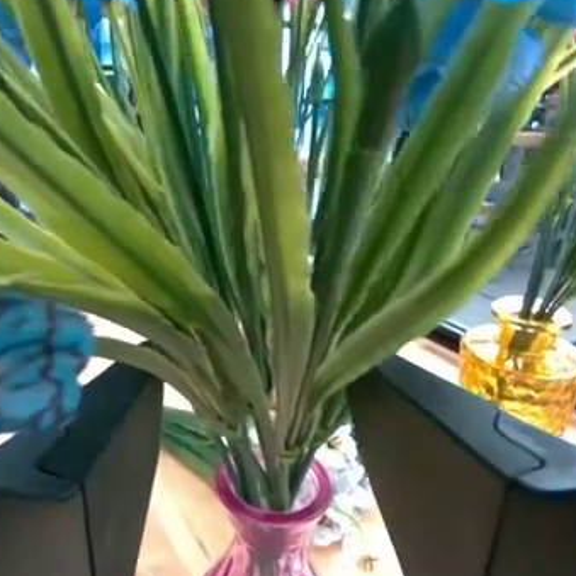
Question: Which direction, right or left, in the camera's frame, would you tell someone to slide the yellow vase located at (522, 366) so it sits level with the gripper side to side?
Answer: left

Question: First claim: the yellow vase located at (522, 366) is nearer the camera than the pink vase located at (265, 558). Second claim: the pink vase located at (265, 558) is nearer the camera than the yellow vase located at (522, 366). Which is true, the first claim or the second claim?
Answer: the second claim

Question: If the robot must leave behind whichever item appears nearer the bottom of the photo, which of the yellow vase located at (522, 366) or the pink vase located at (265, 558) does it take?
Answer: the yellow vase

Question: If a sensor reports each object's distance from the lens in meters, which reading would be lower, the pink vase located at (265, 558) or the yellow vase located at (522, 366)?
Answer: the pink vase

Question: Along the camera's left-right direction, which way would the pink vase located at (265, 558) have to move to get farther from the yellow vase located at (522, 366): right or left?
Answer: left

